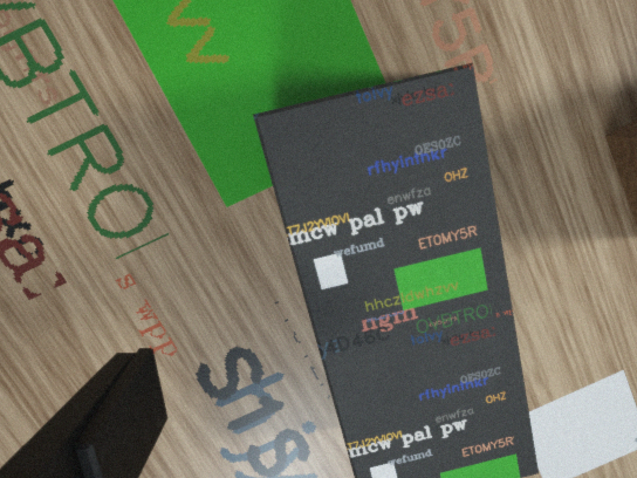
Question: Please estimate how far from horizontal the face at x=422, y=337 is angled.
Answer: 0 deg

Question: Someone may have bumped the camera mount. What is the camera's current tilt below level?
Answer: 75 deg

